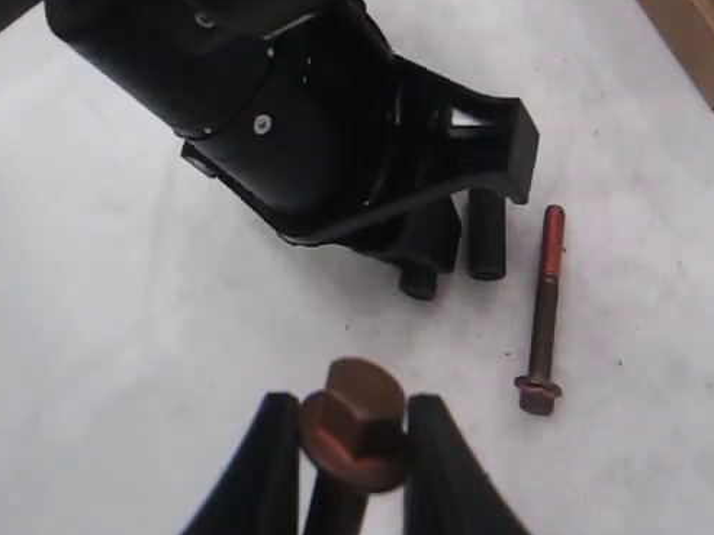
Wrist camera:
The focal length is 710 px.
Which one is closer to the lens, the copper-coloured bolt at (356, 429) or the surface at (335, 231), in this image?
=> The copper-coloured bolt at (356, 429).
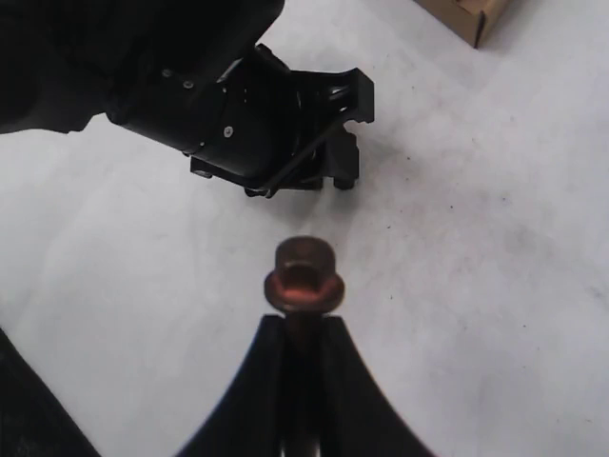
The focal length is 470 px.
Which one is closer to the lens, the copper bolt at (303, 282) or the surface at (393, 154), in this image?
=> The copper bolt at (303, 282).
